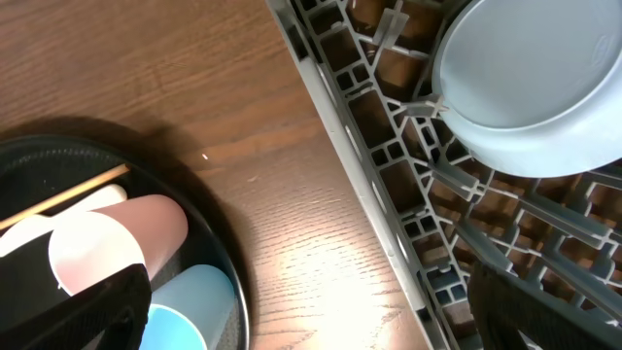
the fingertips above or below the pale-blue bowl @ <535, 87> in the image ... below
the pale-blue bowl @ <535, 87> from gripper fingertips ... 0.148 m
